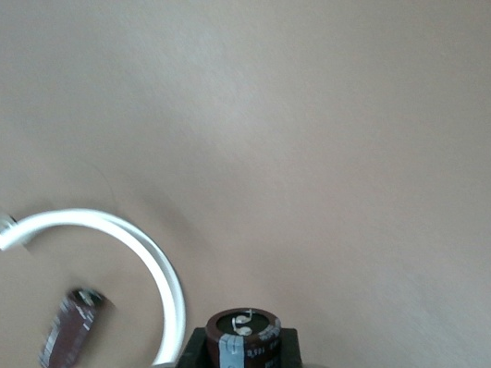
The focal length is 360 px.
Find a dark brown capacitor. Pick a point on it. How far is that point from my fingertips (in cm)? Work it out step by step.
Where the fingertips would meet: pixel (244, 361), depth ≈ 16.4 cm
Dark brown capacitor: pixel (81, 304), depth ≈ 27.2 cm
Forward = object depth − fingertip depth = 27.2 − 16.4 = 10.8 cm
Right of the fingertips ≈ -13.1 cm
Down from the fingertips ≈ -0.2 cm
Straight-line distance = √(forward² + right² + down²) = √(10.8² + (-13.1)² + (-0.2)²) = 17.0 cm
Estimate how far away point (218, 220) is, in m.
0.280
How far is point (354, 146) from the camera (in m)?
0.267
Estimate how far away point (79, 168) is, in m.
0.283
